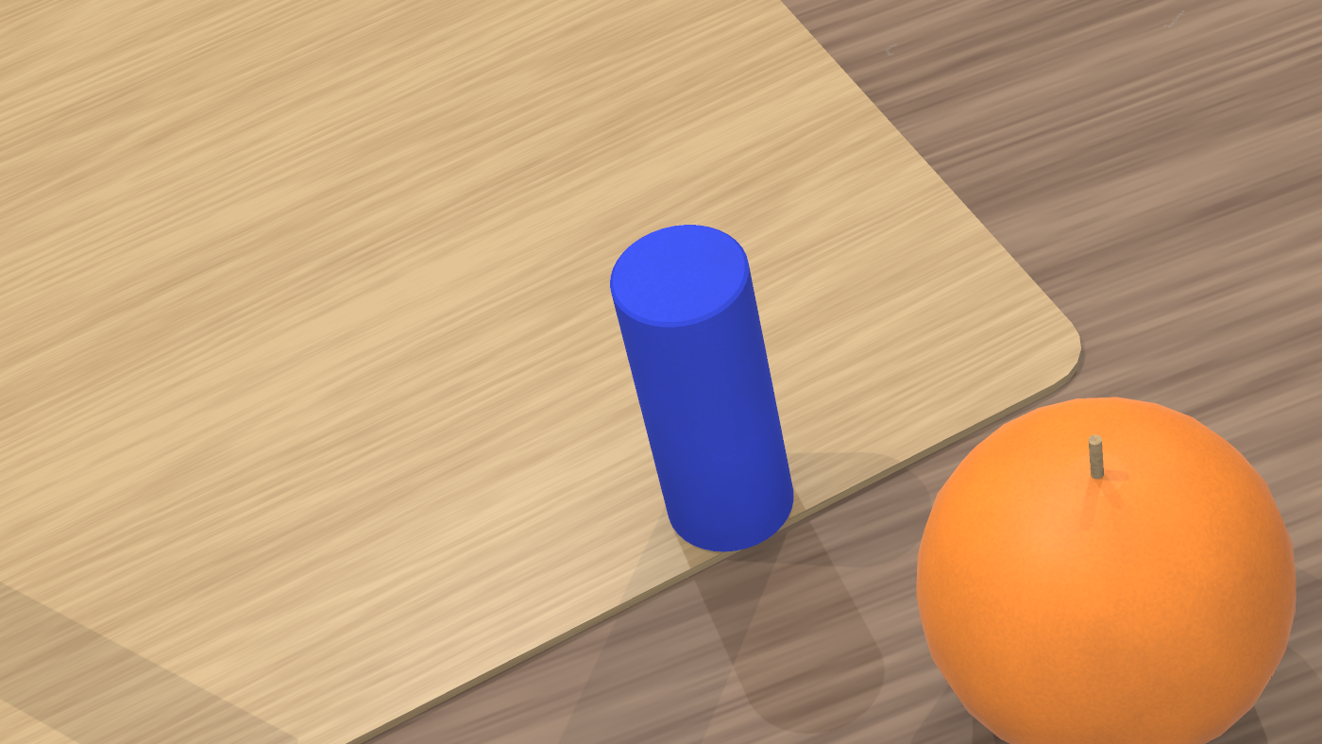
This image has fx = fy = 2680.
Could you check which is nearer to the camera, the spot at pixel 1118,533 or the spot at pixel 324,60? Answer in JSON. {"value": "spot at pixel 1118,533"}
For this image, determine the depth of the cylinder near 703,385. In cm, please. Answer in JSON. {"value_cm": 55.3}
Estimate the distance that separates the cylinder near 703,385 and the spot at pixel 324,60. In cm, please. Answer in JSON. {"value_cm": 22.2}
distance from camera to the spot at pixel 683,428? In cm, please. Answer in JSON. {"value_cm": 56.4}
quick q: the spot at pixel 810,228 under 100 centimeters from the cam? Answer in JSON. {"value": true}
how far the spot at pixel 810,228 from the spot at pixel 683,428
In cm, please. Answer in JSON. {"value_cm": 11.0}
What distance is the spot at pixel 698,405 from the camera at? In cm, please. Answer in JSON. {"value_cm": 55.8}
